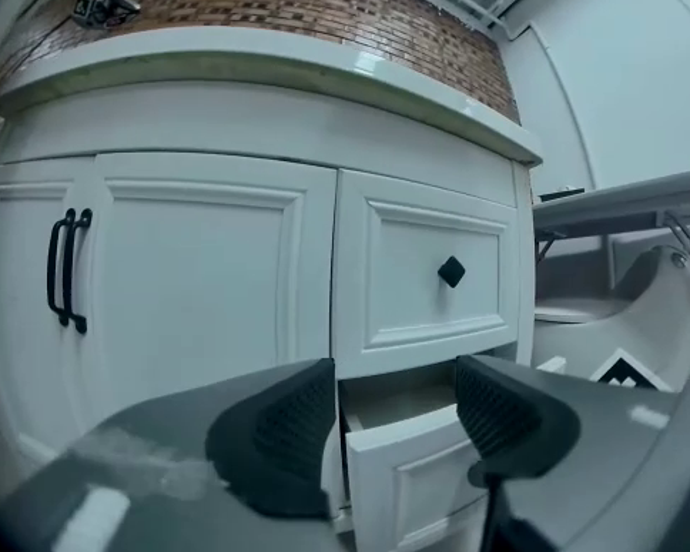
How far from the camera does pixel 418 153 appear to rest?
0.226 meters

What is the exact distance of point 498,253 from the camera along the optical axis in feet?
0.845

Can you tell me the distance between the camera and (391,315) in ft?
0.751

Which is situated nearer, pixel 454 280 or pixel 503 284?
pixel 454 280

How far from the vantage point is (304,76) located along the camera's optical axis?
0.573 ft

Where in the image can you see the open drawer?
(407, 465)

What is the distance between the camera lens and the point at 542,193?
78.9 cm

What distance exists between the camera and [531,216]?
271 mm

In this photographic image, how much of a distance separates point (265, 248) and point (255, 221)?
27 millimetres

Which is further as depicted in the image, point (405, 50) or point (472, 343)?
point (405, 50)

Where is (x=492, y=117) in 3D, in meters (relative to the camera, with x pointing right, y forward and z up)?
(0.204, 0.210, 0.226)

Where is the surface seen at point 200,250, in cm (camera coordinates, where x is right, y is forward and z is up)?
(-13.5, 18.8, 2.0)

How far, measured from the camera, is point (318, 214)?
0.676 ft

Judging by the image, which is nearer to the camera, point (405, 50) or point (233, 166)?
point (233, 166)

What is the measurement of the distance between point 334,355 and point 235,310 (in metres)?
0.102

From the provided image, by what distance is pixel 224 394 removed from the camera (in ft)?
0.204

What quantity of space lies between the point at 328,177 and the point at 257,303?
139 mm

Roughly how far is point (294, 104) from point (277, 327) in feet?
0.757
